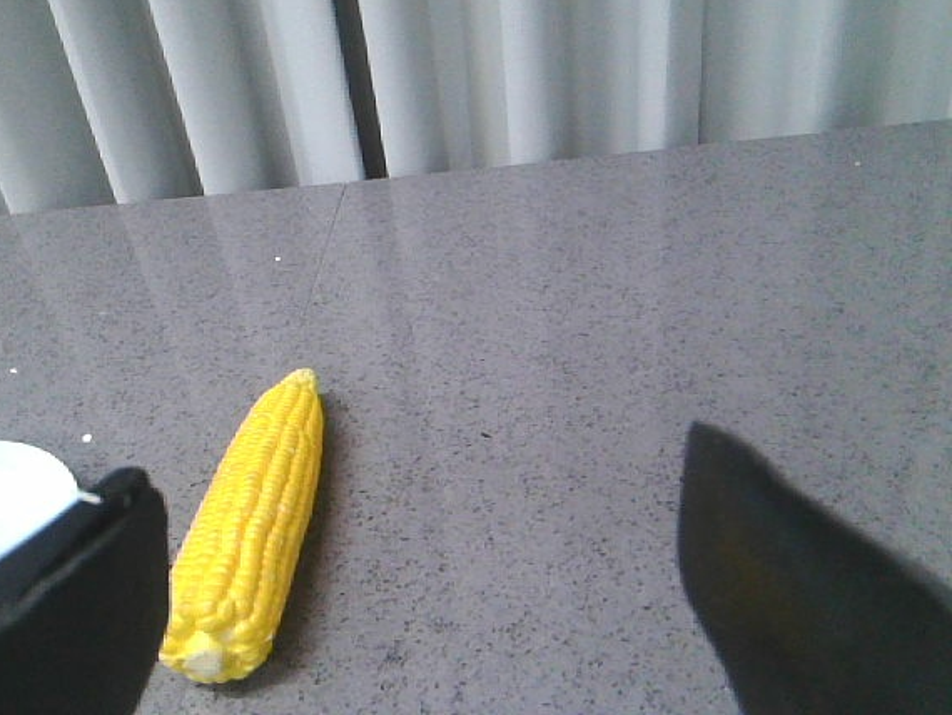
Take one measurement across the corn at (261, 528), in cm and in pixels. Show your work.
Real size ≈ 4.5 cm
Endpoints: (199, 509), (301, 540)
Size in pixels = √((301 − 199)² + (540 − 509)²) = 107 px
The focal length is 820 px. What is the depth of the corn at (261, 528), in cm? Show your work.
Depth = focal length × real size ÷ size in pixels = 820 × 4.5 ÷ 107 = 34.5 cm
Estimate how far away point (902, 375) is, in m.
0.437
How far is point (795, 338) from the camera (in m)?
0.475
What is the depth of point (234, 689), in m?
0.332
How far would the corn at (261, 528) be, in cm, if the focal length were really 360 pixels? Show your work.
Depth = focal length × real size ÷ size in pixels = 360 × 4.5 ÷ 107 = 15.1 cm
